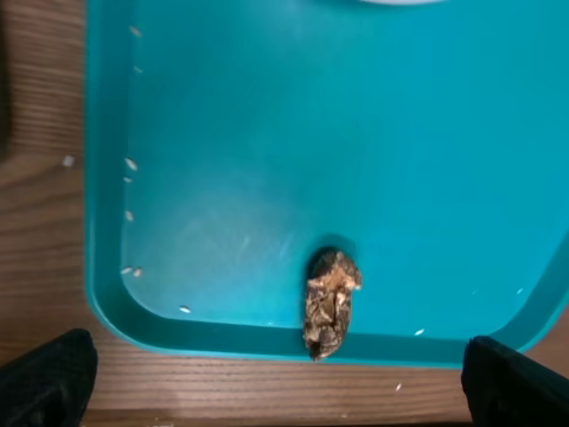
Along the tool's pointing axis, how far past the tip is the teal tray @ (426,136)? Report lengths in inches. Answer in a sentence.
Projected onto the approach axis, the distance from the fingertips to the teal tray comes to 5.2 inches.
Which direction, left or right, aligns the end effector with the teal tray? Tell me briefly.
The teal tray lies to the gripper's right.
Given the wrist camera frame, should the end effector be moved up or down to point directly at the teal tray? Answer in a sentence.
In my own camera frame, to point at the teal tray I have to go up.
